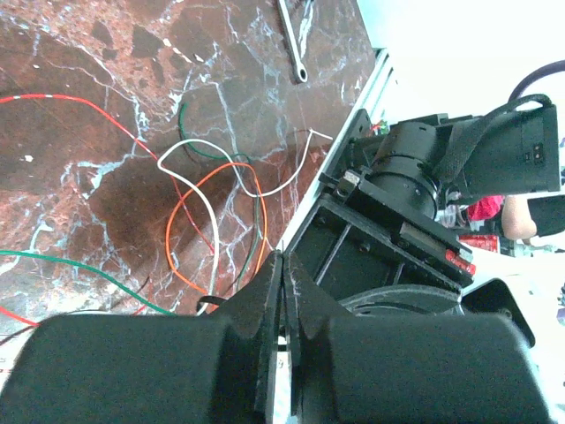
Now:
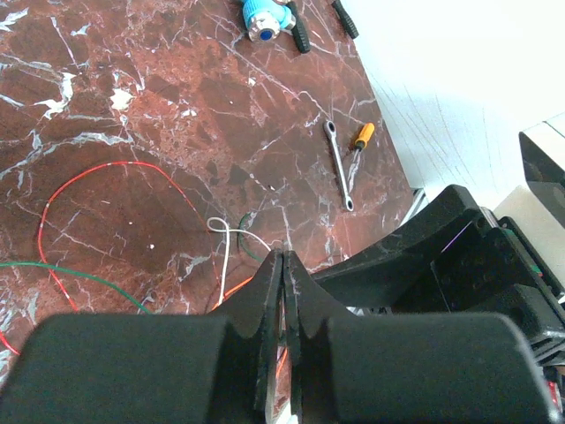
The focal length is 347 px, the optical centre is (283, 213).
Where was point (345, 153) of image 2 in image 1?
[294, 4]
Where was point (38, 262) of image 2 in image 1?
out of view
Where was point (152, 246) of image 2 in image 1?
[29, 158]
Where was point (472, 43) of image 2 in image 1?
out of view
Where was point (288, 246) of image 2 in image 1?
[230, 134]
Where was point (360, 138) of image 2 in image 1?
out of view
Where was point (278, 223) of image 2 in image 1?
[213, 105]
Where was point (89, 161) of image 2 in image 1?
out of view
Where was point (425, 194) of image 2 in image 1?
[388, 55]
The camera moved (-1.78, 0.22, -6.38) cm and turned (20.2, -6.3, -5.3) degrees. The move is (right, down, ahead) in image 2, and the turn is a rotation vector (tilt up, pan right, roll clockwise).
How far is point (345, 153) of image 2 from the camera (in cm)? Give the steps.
In image 1: (294, 4)
Lens distortion: small
Without the rotation = (294, 4) rotated by (-20.2, 6.3, 5.3) degrees = (341, 148)
Shift in y = 148 - 153 = -5 px, too small to triangulate
Depth by eye: about 54.2 cm
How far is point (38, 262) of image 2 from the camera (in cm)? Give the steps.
In image 1: out of view, so can't triangulate
Depth by eye: about 21.5 cm
